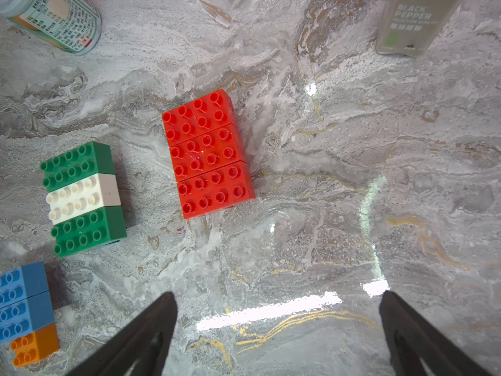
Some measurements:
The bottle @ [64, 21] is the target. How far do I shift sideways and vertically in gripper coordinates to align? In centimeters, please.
23.5 cm left / 13.3 cm up
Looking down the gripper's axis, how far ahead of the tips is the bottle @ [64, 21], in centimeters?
21.6 cm
